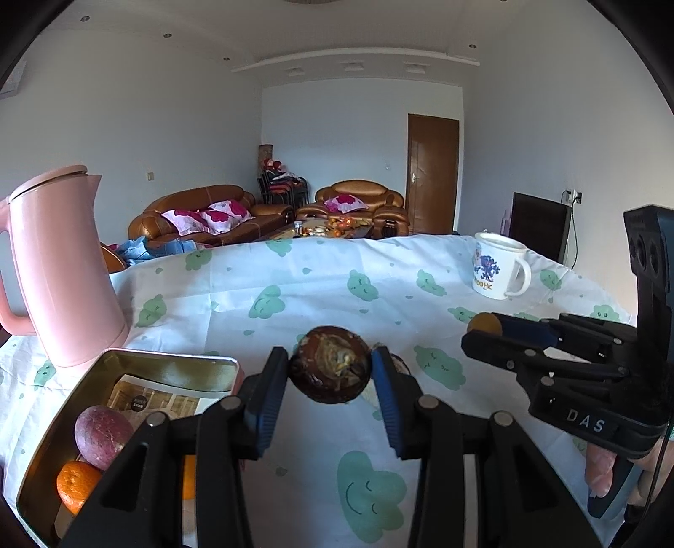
**Question:** Using depth, how far is the dark brown fruit located at (330, 364) from the open tin located at (126, 366)? Answer in a sentence.
**Answer:** The distance is about 0.216 metres.

**Question:** How far should the jaws open to grab the dark brown fruit located at (330, 364)? Tell me briefly.
**Answer:** Looks like 0.038 metres.

**Question:** distance from camera to the dark brown fruit located at (330, 364)? Tell me briefly.
**Answer:** Close to 0.110 metres.

